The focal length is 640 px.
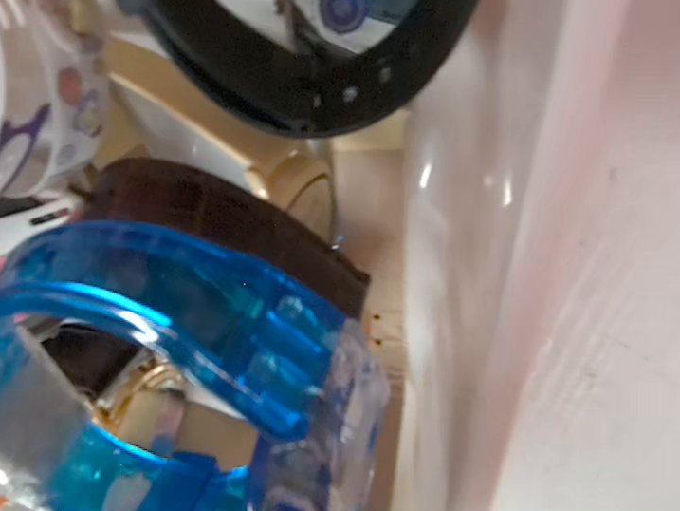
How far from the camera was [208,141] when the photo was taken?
13.1 cm

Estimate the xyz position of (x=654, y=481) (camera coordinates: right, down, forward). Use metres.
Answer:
(0.082, 0.055, 0.175)

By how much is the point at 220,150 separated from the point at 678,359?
0.117m

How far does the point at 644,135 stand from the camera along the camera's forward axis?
135mm

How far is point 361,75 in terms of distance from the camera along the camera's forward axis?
118 mm

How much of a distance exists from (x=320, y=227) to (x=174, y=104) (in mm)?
41

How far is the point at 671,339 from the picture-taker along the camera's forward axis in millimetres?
156

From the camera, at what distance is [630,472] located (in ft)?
0.576

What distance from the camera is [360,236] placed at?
153 mm

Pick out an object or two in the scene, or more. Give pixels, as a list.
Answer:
- blue watch [151,407]

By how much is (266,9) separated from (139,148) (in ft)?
0.140

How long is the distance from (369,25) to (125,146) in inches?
2.46

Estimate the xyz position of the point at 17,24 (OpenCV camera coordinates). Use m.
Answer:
(-0.061, -0.041, 0.115)

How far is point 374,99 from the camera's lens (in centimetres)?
11.7

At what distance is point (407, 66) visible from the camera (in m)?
0.114
